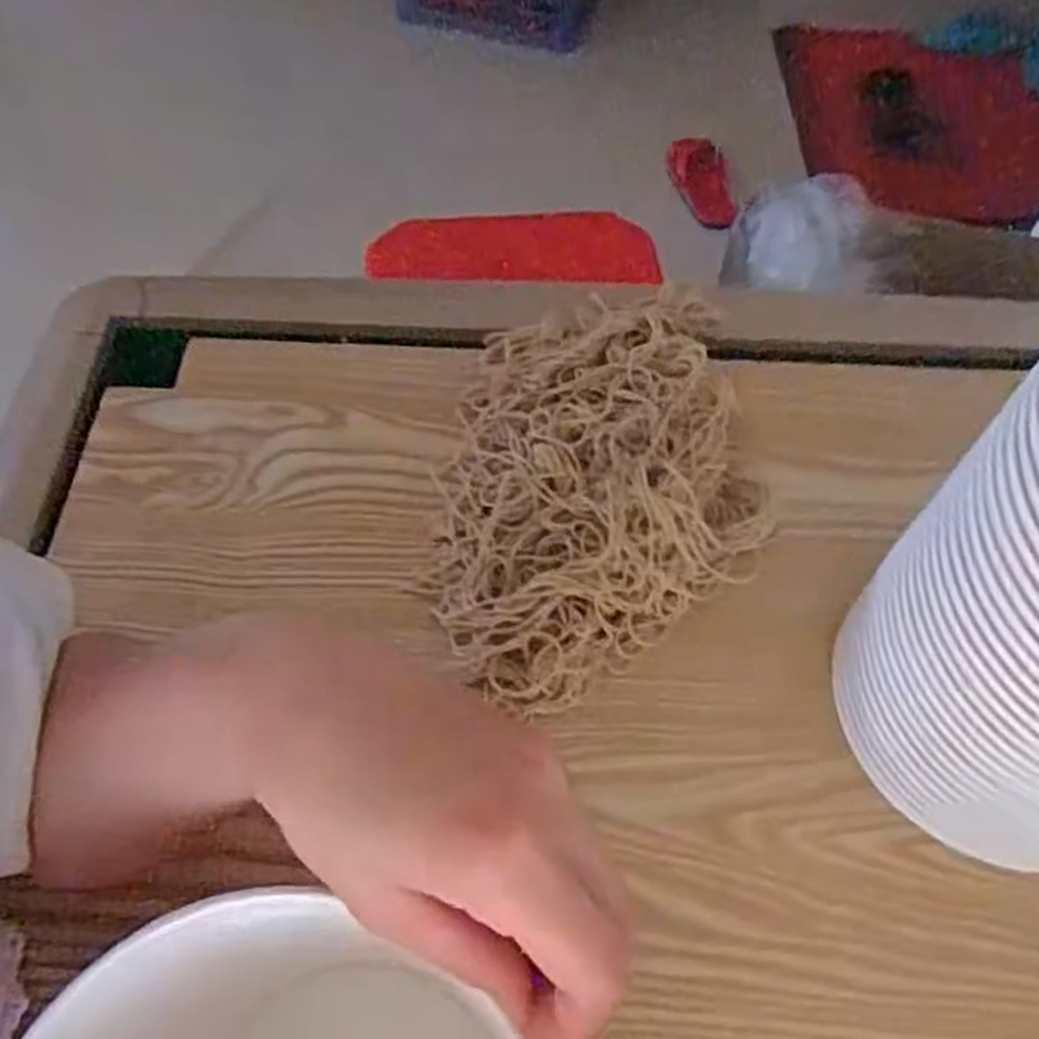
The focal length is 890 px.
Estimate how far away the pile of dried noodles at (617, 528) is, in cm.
49.2
